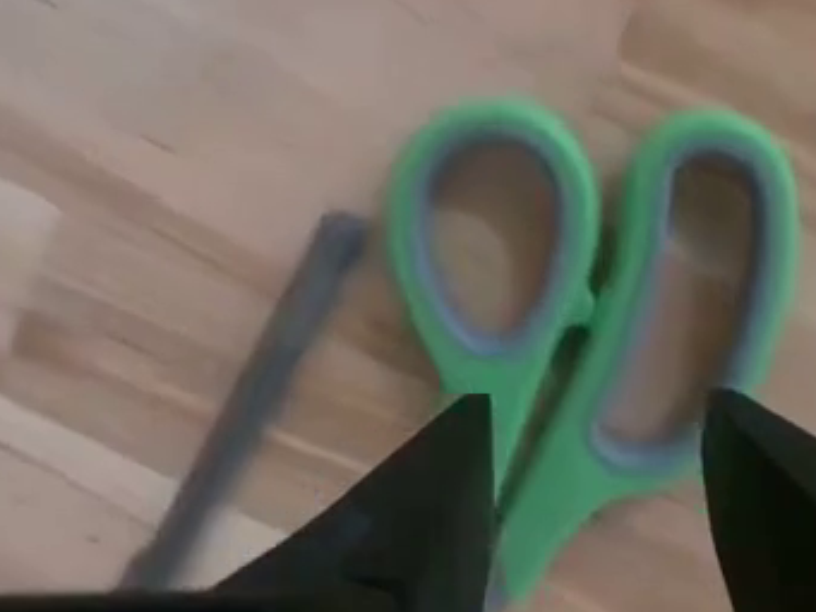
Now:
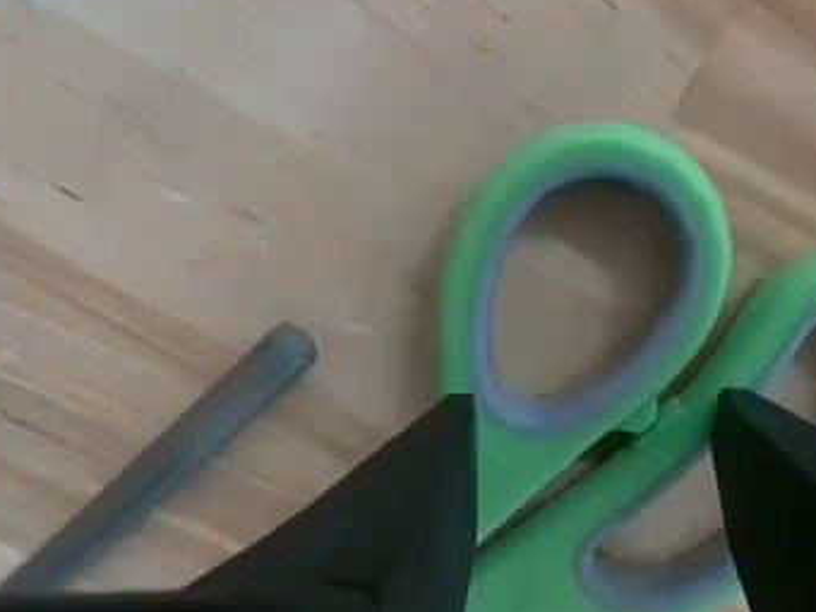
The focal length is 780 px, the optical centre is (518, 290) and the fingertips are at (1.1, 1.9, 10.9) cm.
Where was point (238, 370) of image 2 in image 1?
[304, 264]
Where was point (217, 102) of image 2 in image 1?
[273, 64]
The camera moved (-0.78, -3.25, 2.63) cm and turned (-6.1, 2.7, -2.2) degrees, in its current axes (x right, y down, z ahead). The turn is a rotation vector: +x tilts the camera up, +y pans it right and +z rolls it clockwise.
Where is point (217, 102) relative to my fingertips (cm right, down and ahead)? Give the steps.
Match in image 1: (273, 64)
Lens distortion: small
With the camera's turn undone = (273, 64) rotated by (6.1, -2.7, 2.2) degrees = (233, -44)
Disparity in y = -44 - 102 = -146 px
Pixels from centre = -44 - 290 = -334 px
Depth = (focal length * move down - pixels from centre * move ahead) / disparity = (780 * (-3.25) - (-334) * 2.63) / (-146) = (-2535 - (-878.42)) / (-146) = -1656.58 / (-146) = 11.3 cm
Right of the camera = (x - centre x) * depth / focal length = (217 - 518) * 11.3 / 780 = -4.4 cm
Down from the camera = (y - centre y) * depth / focal length = (102 - 290) * 11.3 / 780 = -2.7 cm
From the fingertips = (right, down, depth) - fingertips = (-4.4, -2.7, 11.3) - (1.1, 1.9, 10.9) = (-5.5, -4.6, 0.4) cm
Between the fingers? no
